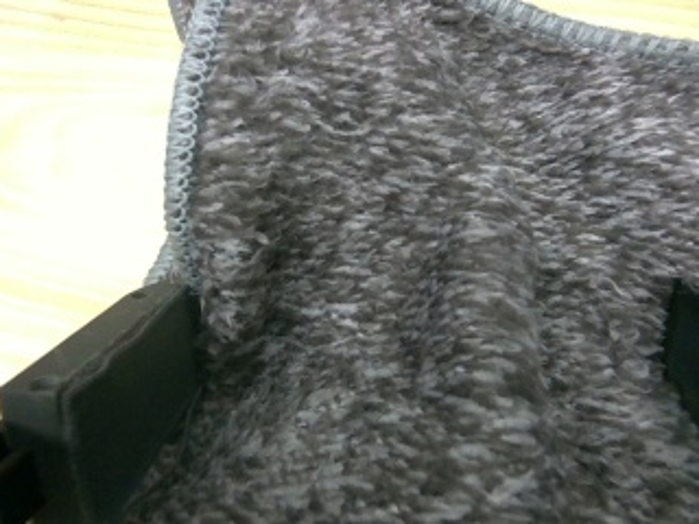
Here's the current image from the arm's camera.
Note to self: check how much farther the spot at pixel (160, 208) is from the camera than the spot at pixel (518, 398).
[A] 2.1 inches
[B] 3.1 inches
[A] 2.1 inches
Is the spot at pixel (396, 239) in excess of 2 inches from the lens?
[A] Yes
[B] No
[A] Yes
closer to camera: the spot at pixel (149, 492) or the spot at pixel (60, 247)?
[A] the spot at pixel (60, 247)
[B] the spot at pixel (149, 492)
[B] the spot at pixel (149, 492)
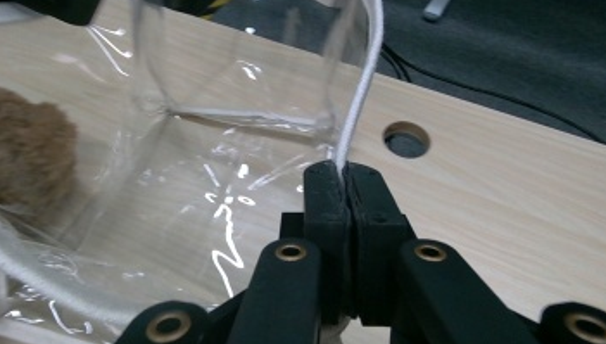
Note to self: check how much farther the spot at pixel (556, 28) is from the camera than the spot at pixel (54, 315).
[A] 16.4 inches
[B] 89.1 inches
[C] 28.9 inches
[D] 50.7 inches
[D] 50.7 inches
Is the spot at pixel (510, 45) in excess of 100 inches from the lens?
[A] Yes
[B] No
[B] No
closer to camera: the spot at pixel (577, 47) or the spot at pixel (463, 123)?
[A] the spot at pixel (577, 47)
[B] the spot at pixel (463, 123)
[B] the spot at pixel (463, 123)
